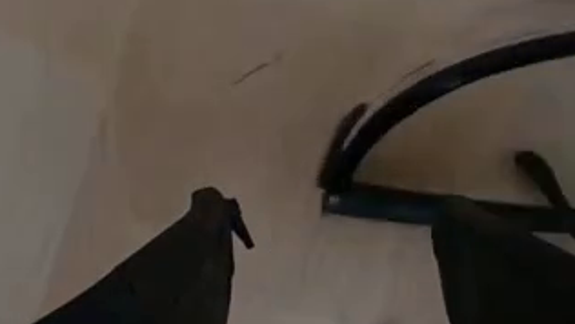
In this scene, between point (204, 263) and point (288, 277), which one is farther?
point (288, 277)

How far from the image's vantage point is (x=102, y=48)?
14.5 cm

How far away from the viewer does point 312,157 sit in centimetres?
14.5

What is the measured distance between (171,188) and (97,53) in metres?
0.039

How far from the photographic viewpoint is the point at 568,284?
7.2cm

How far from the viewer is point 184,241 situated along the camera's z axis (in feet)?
0.273

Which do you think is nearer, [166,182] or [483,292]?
[483,292]

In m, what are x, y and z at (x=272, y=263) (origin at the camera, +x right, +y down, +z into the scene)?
(-0.004, 0.025, 0.150)

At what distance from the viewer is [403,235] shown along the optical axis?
146 mm

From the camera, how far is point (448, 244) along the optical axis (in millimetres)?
95

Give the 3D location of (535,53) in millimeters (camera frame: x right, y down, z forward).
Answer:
(57, -25, 134)

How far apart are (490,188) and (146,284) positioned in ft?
0.318

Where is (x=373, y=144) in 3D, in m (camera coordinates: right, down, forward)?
(0.020, -0.004, 0.141)

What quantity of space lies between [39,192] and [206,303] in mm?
89

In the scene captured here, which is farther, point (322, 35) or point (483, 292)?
point (322, 35)

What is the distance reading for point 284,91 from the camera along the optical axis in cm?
14.3

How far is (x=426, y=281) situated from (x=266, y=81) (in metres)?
0.063

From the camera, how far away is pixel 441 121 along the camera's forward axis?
14.0cm

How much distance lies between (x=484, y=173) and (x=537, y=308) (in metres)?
0.074

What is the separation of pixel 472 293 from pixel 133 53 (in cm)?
9.8

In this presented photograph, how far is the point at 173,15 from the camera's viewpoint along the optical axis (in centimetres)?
14.2
